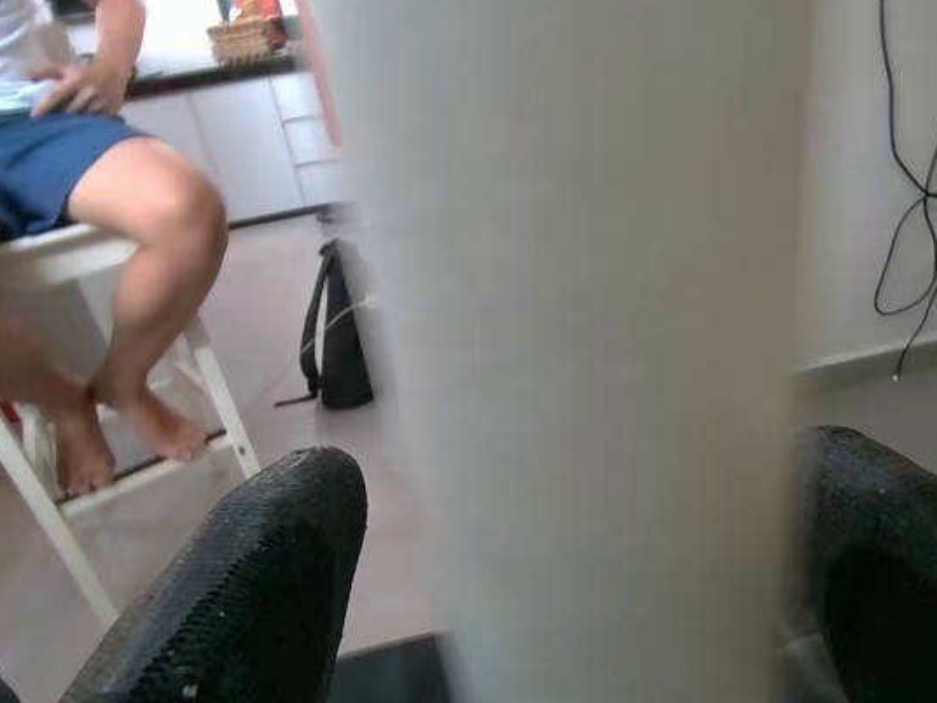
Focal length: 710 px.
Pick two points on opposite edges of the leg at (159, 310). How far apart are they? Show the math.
Actual span ≈ 51.2 cm
Opposite edges: (136, 138), (180, 458)
Apparent span = sqrt((180 - 136)^2 + (458 - 138)^2) = 323 px
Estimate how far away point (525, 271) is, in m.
0.062
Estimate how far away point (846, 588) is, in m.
0.076
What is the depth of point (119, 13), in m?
1.076
